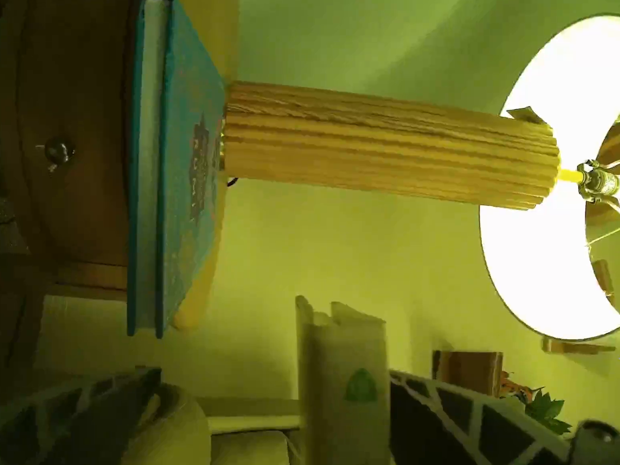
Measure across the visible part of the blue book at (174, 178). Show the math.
True size ≈ 15.5 cm
Edge pixels: (168, 324), (182, 8)
Apparent size = sqrt((182 - 168)^2 + (324 - 8)^2) = 316 px
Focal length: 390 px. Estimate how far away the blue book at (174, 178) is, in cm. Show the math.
Distance = focal length * true size / apparent size = 390 * 15.5 / 316 = 19.1 cm
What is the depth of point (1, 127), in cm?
25.2
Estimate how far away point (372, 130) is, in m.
0.433
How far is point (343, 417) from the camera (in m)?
0.093
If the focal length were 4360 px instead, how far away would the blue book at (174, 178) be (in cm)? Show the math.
Distance = focal length * true size / apparent size = 4360 * 15.5 / 316 = 213.9 cm
